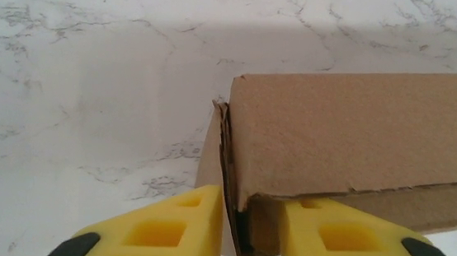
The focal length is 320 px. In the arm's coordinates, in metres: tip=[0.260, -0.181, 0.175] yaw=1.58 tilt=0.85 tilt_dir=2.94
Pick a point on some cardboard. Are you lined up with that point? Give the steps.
Cardboard: pixel (412, 149)
Where the gripper would land if lowered straight down: (252, 202)
Offset right in the picture ~ 0.046 m
Offset up in the picture ~ 0.016 m
Picture right, in the arm's axes = (cos(yaw), sin(yaw)) = (cos(1.58), sin(1.58)) = (-0.009, 1.000)
Picture up, in the arm's axes = (-sin(yaw), cos(yaw)) = (-1.000, -0.009)
Move = offset right * picture right + offset up * picture up = 0.046 * (-0.009, 1.000) + 0.016 * (-1.000, -0.009) = (-0.016, 0.046) m
Target = tip + move = (0.260, -0.181) + (-0.016, 0.046) = (0.244, -0.135) m
Distance to move = sqrt((-0.016)**2 + 0.046**2) = 0.049 m
Lined up (within 0.02 m)? 0.049 >= 0.02, so no
